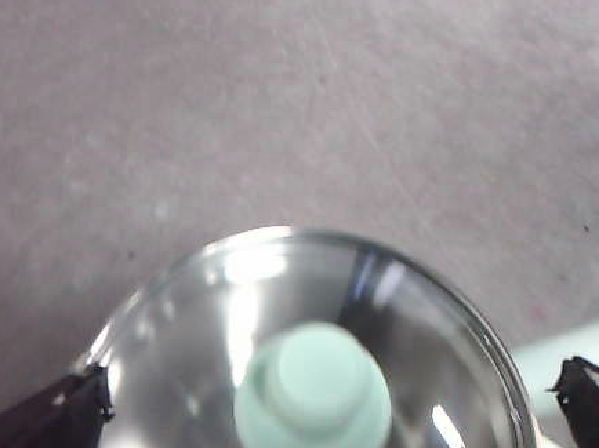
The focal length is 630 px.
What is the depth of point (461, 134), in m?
0.517
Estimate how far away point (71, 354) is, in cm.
36.9
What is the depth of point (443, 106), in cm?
53.5
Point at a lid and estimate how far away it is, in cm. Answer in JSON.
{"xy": [300, 410], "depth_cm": 18.1}
